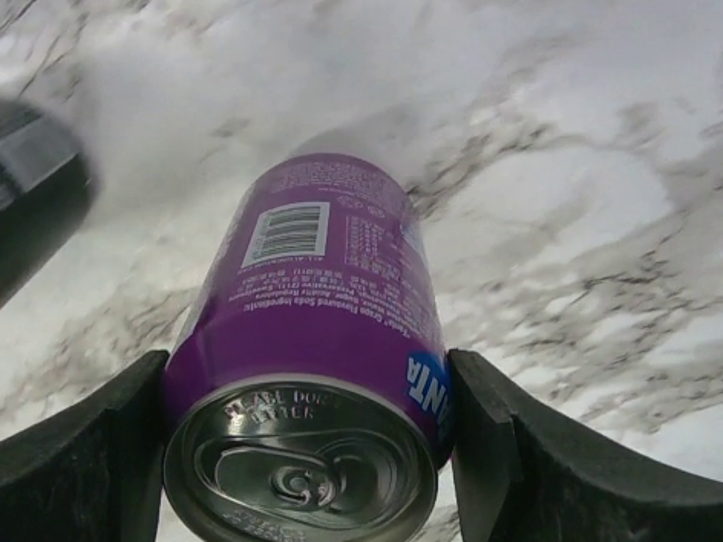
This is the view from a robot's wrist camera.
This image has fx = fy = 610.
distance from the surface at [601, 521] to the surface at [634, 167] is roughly 18.2 cm
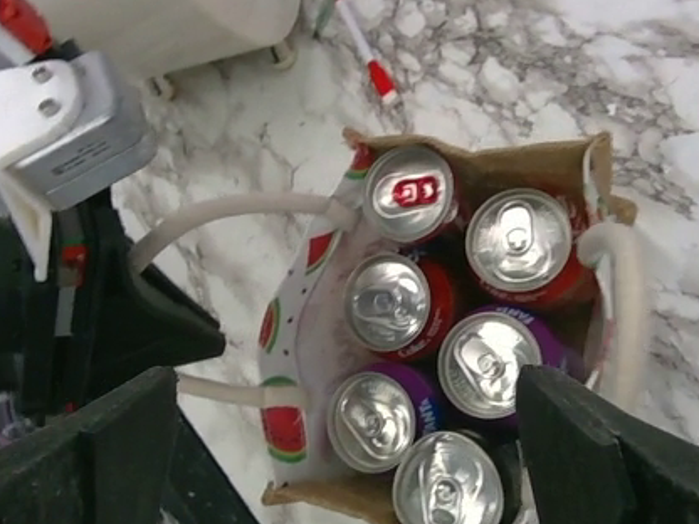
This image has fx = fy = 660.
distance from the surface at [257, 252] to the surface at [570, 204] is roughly 28.9 cm
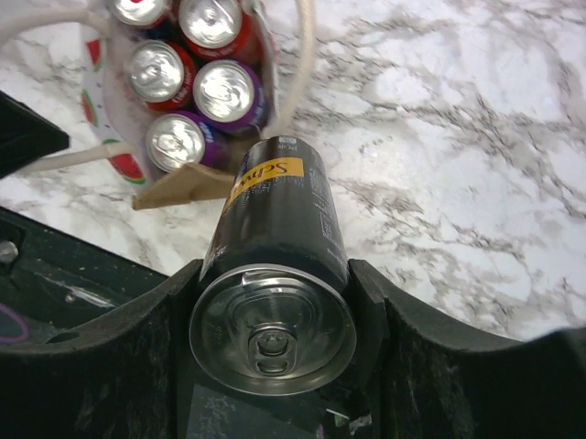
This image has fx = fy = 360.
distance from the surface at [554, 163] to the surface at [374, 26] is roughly 27.7 cm
